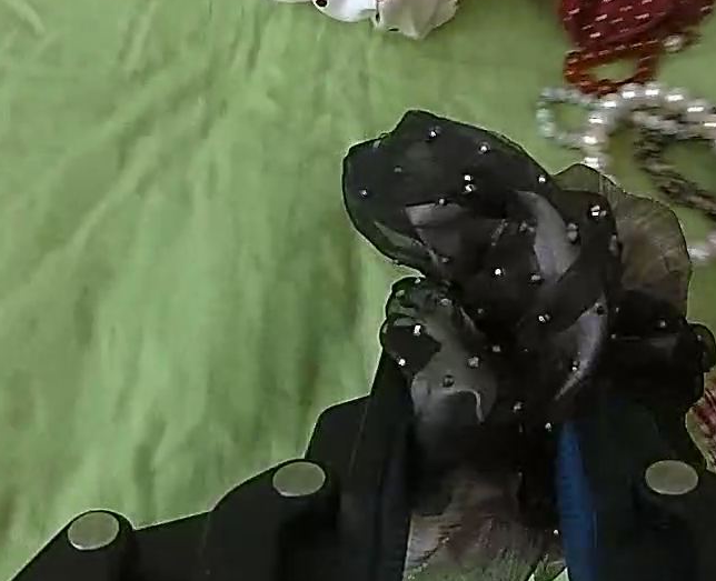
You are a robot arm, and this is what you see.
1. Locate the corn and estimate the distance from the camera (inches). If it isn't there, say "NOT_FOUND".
NOT_FOUND
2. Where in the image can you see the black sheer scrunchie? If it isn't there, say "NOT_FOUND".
(515, 273)
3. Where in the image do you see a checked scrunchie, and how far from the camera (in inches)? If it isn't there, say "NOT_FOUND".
NOT_FOUND
